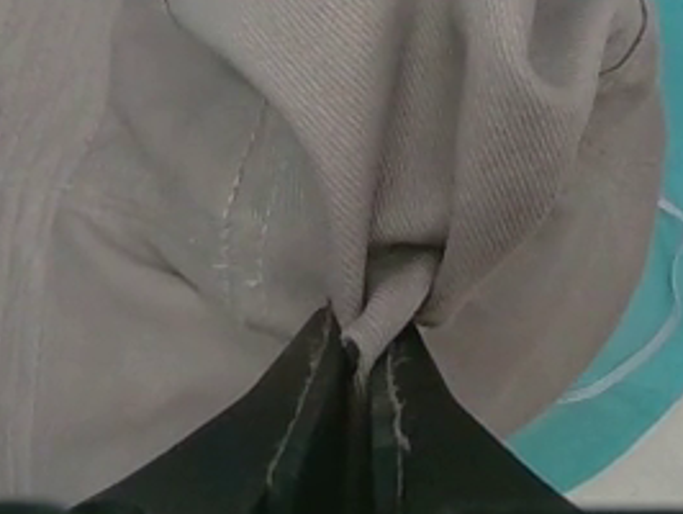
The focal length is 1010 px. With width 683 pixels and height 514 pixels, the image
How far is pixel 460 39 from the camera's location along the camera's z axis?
4.86 inches

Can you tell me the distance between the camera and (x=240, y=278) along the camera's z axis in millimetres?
159

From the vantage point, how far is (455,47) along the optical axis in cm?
12.5

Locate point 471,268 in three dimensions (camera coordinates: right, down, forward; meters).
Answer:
(0.017, 0.001, 0.128)

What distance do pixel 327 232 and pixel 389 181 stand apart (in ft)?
0.034

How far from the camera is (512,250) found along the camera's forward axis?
0.129 metres

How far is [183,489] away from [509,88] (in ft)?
0.203

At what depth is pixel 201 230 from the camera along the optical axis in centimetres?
16.9

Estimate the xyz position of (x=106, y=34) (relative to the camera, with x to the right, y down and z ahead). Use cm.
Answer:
(-5.2, -4.9, 22.5)

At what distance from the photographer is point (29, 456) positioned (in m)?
0.210

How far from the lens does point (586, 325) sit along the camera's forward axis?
164 mm

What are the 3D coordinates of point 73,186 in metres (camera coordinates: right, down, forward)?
(-0.057, -0.015, 0.217)

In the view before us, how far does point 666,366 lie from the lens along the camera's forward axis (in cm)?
33.0

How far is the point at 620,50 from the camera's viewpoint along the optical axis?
0.135 metres
